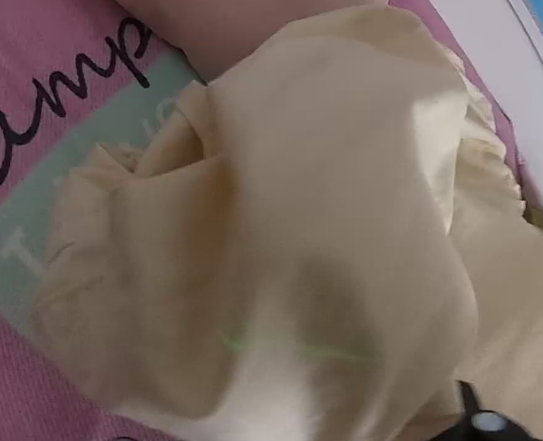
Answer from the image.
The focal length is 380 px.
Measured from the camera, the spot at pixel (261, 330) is 0.068 m away.
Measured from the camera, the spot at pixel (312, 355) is 0.069 m away.
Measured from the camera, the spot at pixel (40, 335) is 0.088 m away.
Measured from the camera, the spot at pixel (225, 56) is 0.148 m away.
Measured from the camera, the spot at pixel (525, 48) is 0.288 m away.
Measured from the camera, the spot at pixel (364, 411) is 0.068 m away.
